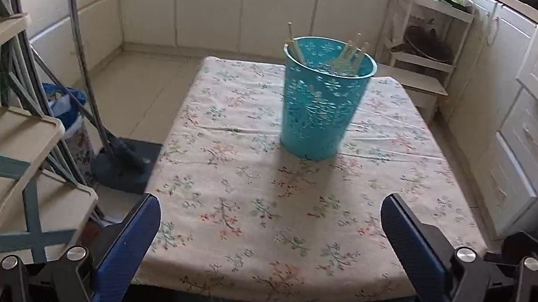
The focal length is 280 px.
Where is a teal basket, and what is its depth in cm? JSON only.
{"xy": [321, 102], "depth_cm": 35.7}
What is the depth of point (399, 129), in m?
0.522
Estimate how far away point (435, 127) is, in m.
1.264
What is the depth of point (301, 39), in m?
0.416
